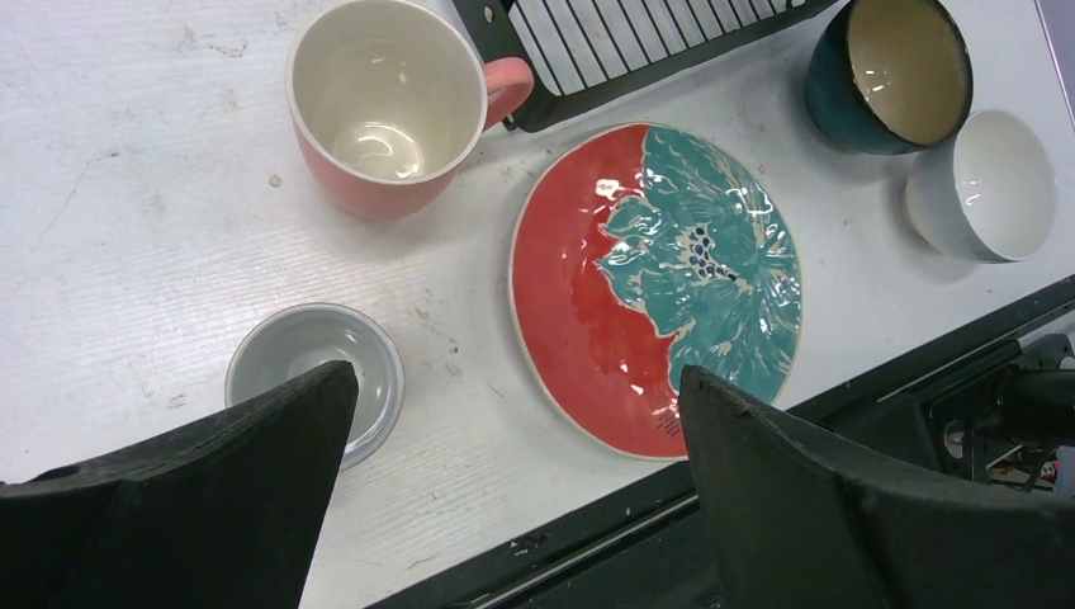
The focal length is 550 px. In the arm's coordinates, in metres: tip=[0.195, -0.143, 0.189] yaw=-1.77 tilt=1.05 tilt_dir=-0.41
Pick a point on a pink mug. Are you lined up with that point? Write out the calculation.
Pink mug: at (393, 85)
Spot straight below the gripper: (420, 376)
Gap right in the image ≈ -0.027 m
Gap up in the image ≈ 0.144 m
Image right, in the arm's axes = (cos(yaw), sin(yaw)) = (cos(-1.77), sin(-1.77)) = (-0.198, -0.980)
Image up, in the arm's axes = (-sin(yaw), cos(yaw)) = (0.980, -0.198)
Move = gap right × image right + gap up × image up = -0.027 × (-0.198, -0.980) + 0.144 × (0.980, -0.198) = (0.146, -0.002) m
Target = tip + move = (0.195, -0.143) + (0.146, -0.002) = (0.341, -0.145) m
Distance to move = √(0.146² + (-0.002)²) = 0.146 m
Lined up (within 0.02 m)? 0.146 ≥ 0.02, so no
